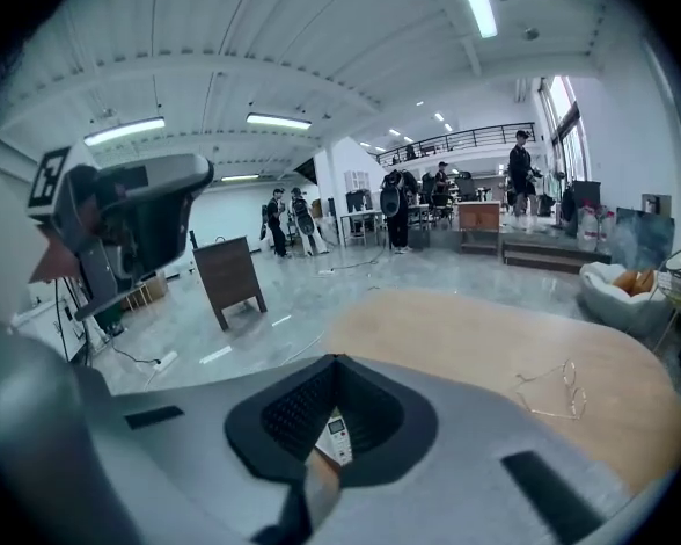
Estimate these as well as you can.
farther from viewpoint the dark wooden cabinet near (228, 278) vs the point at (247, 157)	The point at (247, 157)
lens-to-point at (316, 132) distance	3.48 metres
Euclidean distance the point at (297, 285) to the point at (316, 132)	3.75 metres
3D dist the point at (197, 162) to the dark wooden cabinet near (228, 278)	1.49 metres
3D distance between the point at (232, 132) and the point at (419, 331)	4.34 metres
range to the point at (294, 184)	5.95 metres
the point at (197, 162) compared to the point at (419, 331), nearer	The point at (197, 162)
